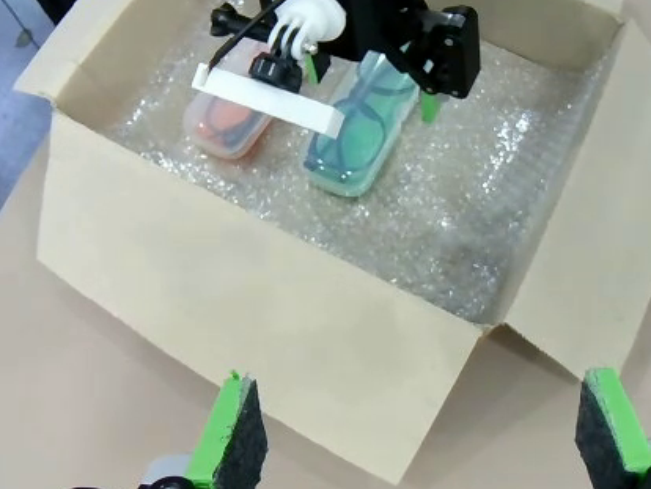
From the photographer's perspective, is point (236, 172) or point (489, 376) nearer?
point (489, 376)

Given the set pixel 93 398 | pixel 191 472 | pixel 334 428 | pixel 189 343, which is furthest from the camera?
pixel 93 398

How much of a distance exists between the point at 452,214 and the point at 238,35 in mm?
219

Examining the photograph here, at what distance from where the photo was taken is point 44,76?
0.407m

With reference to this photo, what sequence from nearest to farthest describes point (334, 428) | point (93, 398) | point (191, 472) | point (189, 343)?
1. point (191, 472)
2. point (334, 428)
3. point (189, 343)
4. point (93, 398)

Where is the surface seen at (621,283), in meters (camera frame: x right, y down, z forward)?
(0.195, 0.027, 0.342)

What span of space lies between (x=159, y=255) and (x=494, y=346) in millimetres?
246

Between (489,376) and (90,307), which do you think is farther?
(90,307)

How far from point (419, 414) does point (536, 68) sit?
30.6cm

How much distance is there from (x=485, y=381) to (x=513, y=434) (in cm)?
4.5

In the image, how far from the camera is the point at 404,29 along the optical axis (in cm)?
32.0

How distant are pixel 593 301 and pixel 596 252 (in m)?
0.031

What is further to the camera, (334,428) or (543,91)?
(543,91)

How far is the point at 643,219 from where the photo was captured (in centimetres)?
35.2

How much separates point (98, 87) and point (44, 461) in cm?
31.0

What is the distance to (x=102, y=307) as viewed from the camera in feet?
1.467

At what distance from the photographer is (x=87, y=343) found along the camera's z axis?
0.440 metres

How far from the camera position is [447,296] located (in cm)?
39.5

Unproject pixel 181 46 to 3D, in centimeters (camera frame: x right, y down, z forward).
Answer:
(-13.4, -17.7, 48.6)

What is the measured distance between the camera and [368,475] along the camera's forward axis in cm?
38.4

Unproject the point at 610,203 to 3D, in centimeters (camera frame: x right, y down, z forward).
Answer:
(18.3, -2.6, 33.5)

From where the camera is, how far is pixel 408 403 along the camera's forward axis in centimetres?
33.4

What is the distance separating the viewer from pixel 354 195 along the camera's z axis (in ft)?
1.390
